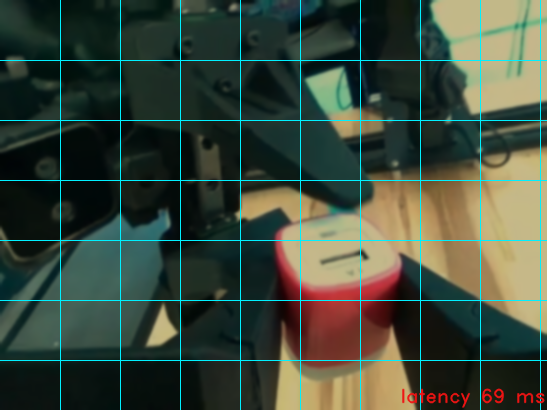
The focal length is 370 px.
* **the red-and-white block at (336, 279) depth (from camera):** 9 centimeters
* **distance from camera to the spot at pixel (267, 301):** 7 centimeters
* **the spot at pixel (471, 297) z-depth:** 7 centimeters
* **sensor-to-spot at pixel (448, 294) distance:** 7 centimeters
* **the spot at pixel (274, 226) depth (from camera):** 17 centimeters
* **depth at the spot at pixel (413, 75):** 40 centimeters
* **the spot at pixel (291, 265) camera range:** 9 centimeters
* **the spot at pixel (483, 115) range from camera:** 51 centimeters
